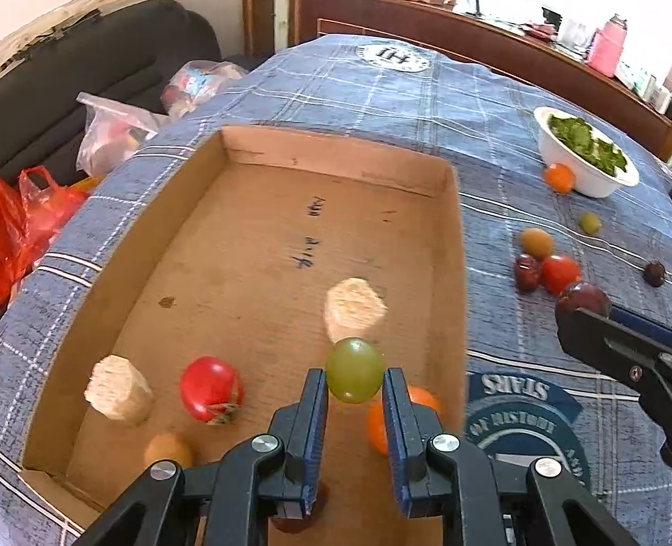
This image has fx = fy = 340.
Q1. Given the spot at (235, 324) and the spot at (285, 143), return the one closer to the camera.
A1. spot at (235, 324)

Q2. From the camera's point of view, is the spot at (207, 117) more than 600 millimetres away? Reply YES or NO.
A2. NO

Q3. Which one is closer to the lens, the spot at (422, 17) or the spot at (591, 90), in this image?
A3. spot at (591, 90)

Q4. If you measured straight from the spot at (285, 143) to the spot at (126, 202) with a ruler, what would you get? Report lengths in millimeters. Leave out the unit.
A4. 148

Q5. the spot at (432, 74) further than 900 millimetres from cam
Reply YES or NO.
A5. NO

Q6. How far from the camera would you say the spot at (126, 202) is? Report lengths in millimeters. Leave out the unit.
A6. 248

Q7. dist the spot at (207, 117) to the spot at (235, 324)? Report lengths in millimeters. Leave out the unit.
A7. 266

